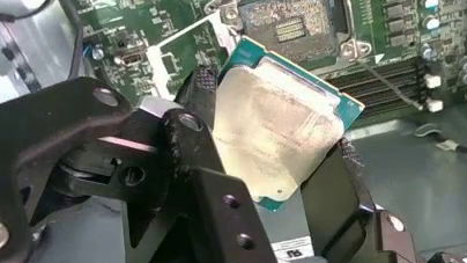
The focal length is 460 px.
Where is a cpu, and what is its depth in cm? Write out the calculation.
Position in the image: (275, 123)
Opposite edges: (216, 96), (321, 160)
Size in the image = √((321 − 216)² + (160 − 96)²) = 123 px
Actual size ≈ 4.0 cm
Depth = focal length × actual size ÷ size in the image = 460 × 4.0 ÷ 123 = 15.0 cm
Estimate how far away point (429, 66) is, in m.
0.308
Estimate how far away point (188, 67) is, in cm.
32.9
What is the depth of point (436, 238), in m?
0.252
